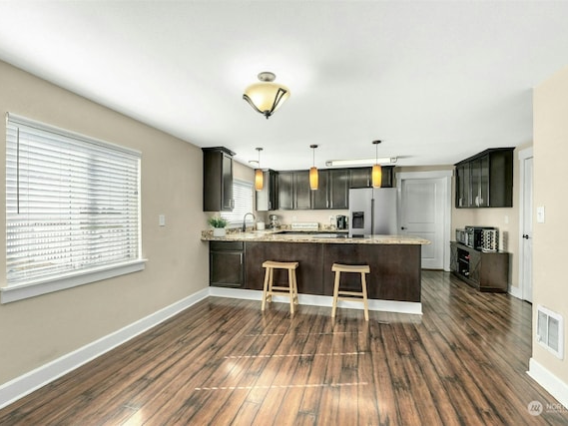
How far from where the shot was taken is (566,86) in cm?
191

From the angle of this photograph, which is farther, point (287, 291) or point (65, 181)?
point (287, 291)

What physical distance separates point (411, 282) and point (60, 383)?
3.65 meters

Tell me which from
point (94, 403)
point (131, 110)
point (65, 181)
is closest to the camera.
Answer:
point (94, 403)

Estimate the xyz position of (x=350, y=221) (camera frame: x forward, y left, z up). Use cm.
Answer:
(557, -132, -18)

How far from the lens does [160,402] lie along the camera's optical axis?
6.21 feet

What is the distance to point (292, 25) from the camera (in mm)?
1502

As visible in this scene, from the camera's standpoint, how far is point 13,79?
1.95m

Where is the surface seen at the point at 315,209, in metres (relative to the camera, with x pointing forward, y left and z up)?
(6.44, -0.73, 0.09)

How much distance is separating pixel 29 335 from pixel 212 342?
141 cm

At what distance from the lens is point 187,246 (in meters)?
3.88

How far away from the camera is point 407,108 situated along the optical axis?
2.70 meters

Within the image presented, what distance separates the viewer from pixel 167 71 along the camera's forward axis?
1.99 m

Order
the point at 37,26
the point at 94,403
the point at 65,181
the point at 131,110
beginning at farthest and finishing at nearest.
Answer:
the point at 131,110 > the point at 65,181 > the point at 94,403 > the point at 37,26

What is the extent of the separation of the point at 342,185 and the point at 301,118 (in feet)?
11.1

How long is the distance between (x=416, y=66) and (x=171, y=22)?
1.56 m

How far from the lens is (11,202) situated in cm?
194

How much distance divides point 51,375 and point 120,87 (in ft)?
7.55

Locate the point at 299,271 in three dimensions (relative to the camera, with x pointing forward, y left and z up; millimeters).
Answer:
(4021, -229, -838)

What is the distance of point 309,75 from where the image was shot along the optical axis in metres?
2.05

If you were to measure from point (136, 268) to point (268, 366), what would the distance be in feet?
5.66

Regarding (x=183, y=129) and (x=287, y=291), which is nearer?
(x=183, y=129)
